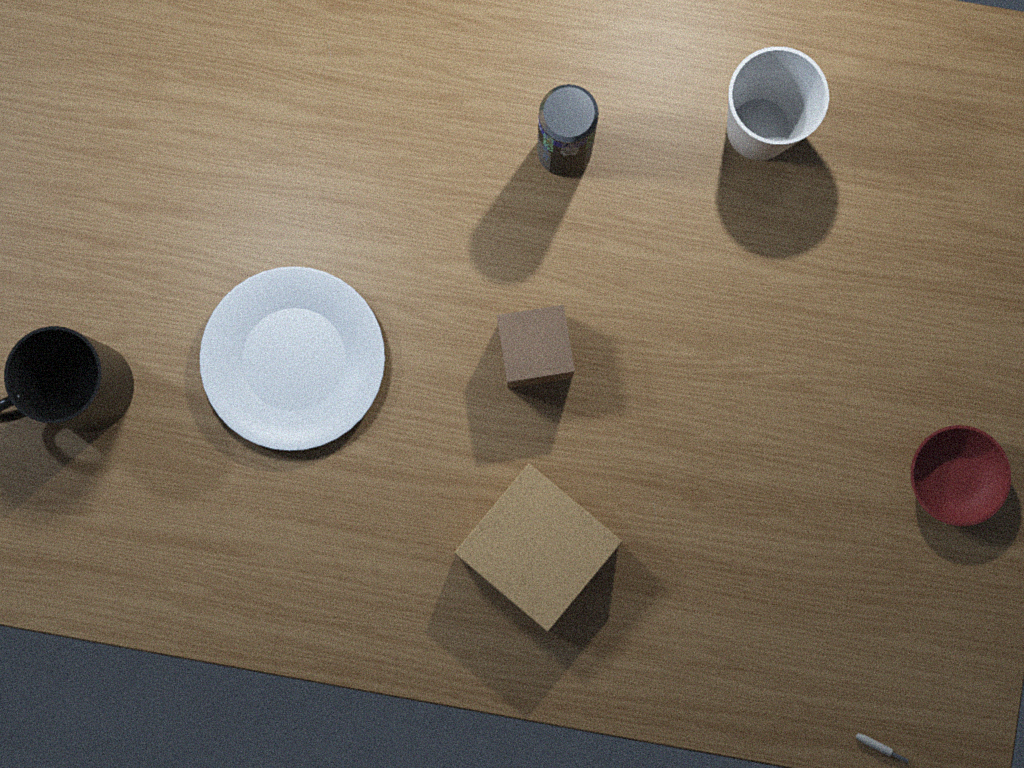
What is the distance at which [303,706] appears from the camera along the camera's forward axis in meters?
2.188

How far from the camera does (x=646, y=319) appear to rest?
1.444 metres

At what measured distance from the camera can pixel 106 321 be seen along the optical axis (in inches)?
56.93

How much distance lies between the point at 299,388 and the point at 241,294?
0.105 meters

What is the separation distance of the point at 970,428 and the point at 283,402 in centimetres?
64.7

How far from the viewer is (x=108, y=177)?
1460 millimetres

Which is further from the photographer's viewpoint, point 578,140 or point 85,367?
point 85,367

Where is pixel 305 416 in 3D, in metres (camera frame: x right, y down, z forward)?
(-0.196, 0.031, 1.429)

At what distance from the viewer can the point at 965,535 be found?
4.664 ft

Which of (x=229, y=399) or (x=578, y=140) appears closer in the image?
(x=578, y=140)

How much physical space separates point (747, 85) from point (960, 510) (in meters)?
0.447

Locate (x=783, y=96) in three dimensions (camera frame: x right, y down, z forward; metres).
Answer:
(0.259, -0.275, 1.439)

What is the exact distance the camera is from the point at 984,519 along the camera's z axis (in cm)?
139.7

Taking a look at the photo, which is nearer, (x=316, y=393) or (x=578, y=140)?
(x=578, y=140)

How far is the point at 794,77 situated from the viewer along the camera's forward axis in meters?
1.396

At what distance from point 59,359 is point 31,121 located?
0.237m

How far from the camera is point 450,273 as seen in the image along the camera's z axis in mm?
1449
